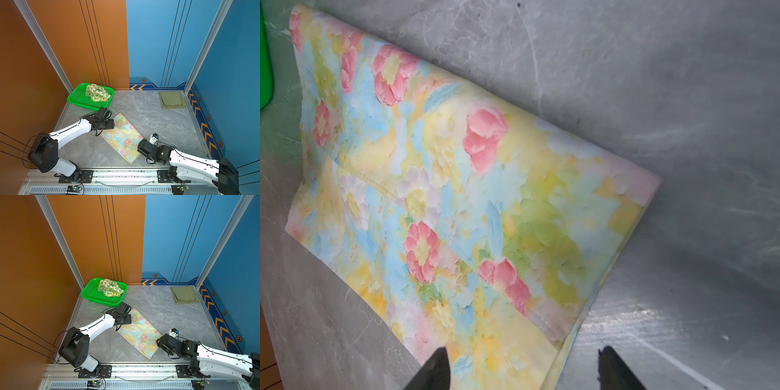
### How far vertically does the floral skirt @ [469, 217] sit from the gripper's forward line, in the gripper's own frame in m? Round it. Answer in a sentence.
Aligning the fingers with the floral skirt @ [469, 217], as seen in the wrist camera, takes a vertical move of 0.02 meters up.

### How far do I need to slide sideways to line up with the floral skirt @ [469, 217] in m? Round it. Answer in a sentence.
For the fingers to line up with the floral skirt @ [469, 217], the hand should shift 0.03 meters to the left.

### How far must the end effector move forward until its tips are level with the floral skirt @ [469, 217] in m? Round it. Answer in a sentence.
Counting only the direction the gripper points, the floral skirt @ [469, 217] is ahead of the jaw tips by 0.08 meters.

